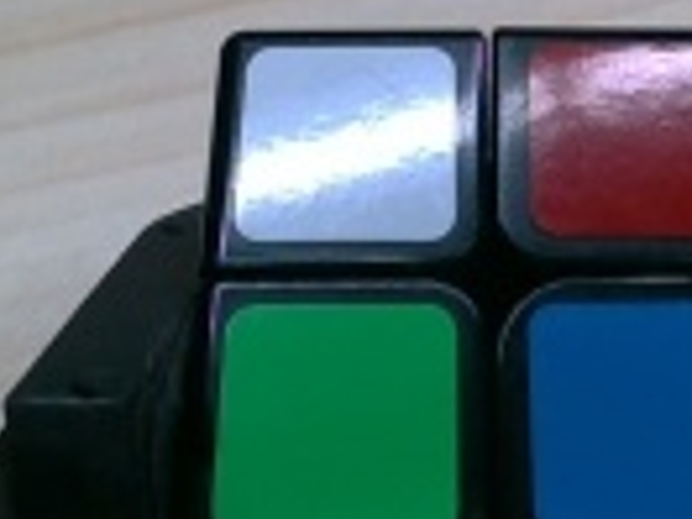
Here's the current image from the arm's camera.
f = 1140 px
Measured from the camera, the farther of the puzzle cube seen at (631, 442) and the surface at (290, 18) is the surface at (290, 18).
